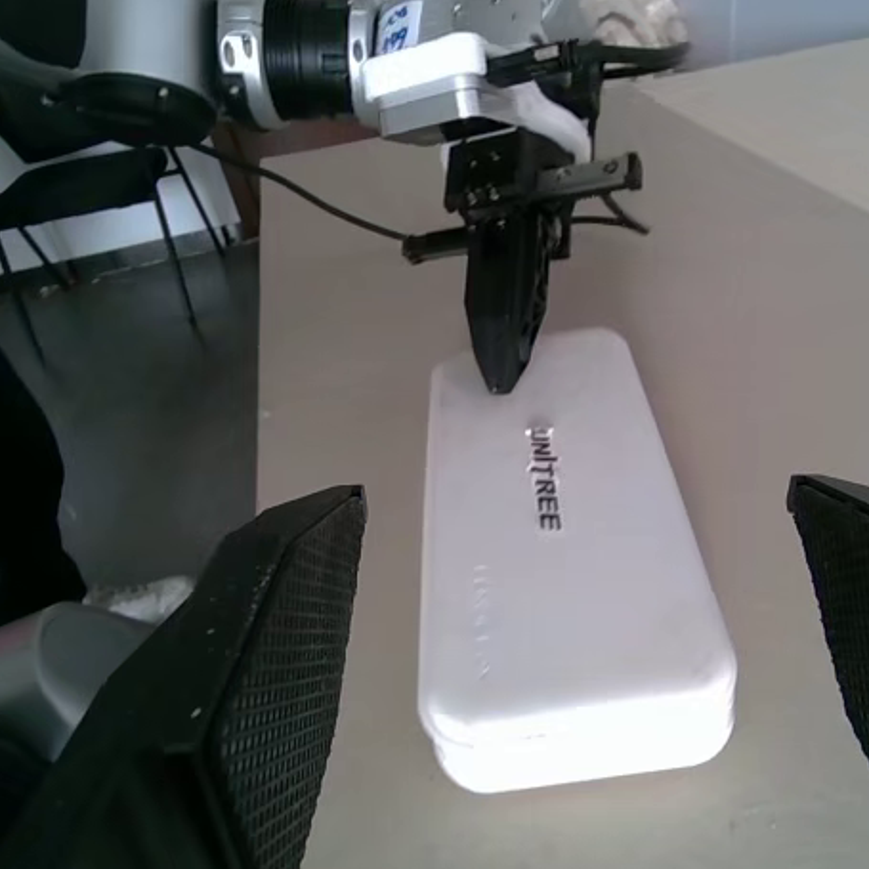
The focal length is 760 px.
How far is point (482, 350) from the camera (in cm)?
29.8
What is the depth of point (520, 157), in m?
0.286
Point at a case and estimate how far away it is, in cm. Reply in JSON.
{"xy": [579, 654], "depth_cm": 21.8}
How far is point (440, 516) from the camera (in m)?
0.267
